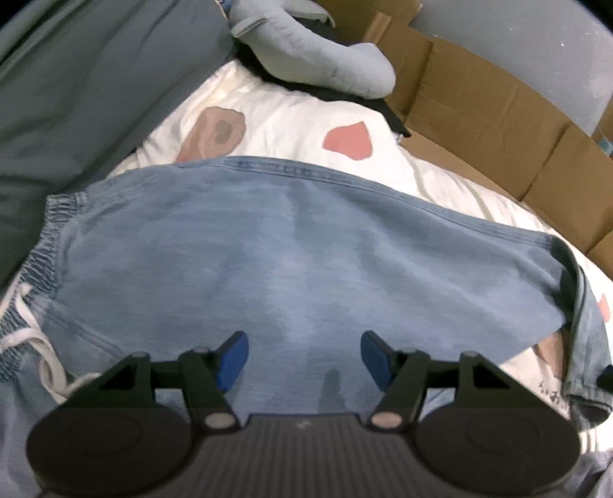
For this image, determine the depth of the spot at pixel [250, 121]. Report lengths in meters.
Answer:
About 0.301 m.
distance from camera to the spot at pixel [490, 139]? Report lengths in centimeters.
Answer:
About 40.7 cm.
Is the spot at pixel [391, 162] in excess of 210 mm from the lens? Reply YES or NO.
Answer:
YES.
